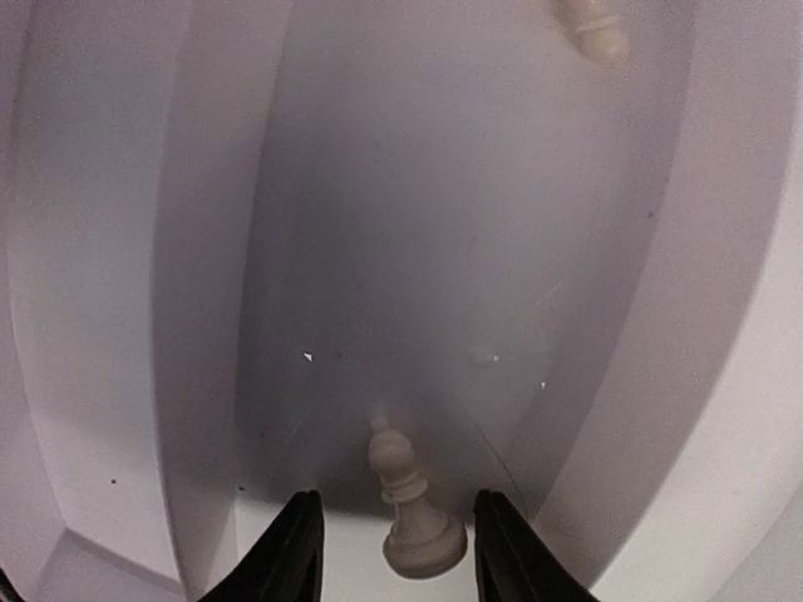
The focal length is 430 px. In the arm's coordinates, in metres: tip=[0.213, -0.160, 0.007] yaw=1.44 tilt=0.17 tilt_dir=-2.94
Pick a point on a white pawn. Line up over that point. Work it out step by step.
White pawn: pixel (424, 542)
Spot straight below the gripper: (399, 511)
Error right in the image ~ 0.007 m
Error up in the image ~ 0.001 m
Image right, in the arm's axes = (cos(yaw), sin(yaw)) = (cos(1.44), sin(1.44)) = (0.130, 0.991)
Image up, in the arm's axes = (-sin(yaw), cos(yaw)) = (-0.991, 0.130)
Move = error right * image right + error up * image up = 0.007 * (0.130, 0.991) + 0.001 * (-0.991, 0.130) = (0.000, 0.007) m
New position = tip + move = (0.213, -0.160) + (0.000, 0.007) = (0.213, -0.153) m
Length of the move = sqrt(0.000**2 + 0.007**2) = 0.007 m
Lined up before moving (within 0.02 m)? 0.007 < 0.02, so yes
